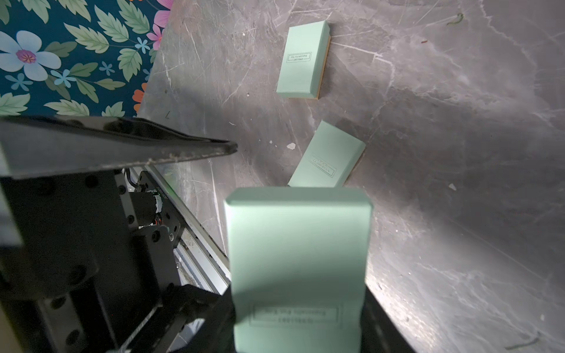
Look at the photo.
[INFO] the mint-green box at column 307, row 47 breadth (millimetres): 53
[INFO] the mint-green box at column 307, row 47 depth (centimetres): 23.5
